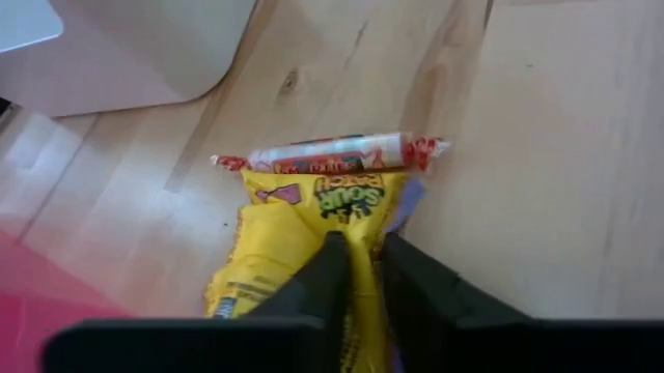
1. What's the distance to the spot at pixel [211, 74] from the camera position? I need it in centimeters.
Close to 17.4 cm.
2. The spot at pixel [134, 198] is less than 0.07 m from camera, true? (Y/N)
N
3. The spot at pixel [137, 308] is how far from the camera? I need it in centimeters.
It's roughly 13.7 cm from the lens.
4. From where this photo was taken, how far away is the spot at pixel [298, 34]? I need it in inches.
It's about 6.7 in away.
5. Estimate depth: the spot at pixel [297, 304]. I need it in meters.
About 0.063 m from the camera.
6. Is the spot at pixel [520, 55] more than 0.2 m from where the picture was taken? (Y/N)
N
